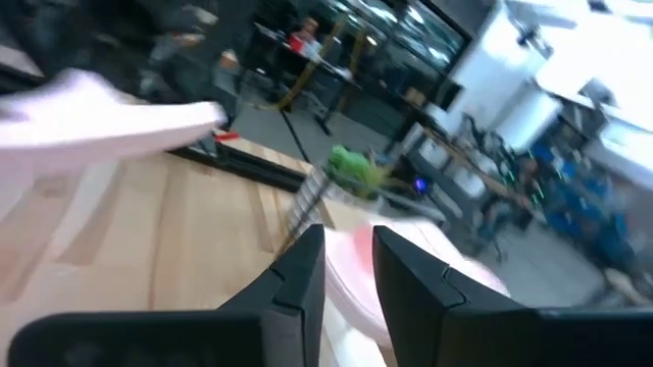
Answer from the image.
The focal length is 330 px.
**Need depth of the surface at (455, 227) from the camera. Reply in plain English.**
350 centimeters.

**The surface at (214, 306) vs the surface at (371, 65), which is nearer the lens? Reply in plain English.**
The nearer one is the surface at (214, 306).

**Say the depth of the surface at (416, 286). Reply in plain English.**
I'd estimate 7 centimeters.

**Work out how far the surface at (511, 351) is from the camera's viewpoint. Reply in plain English.**
Roughly 4 centimeters.

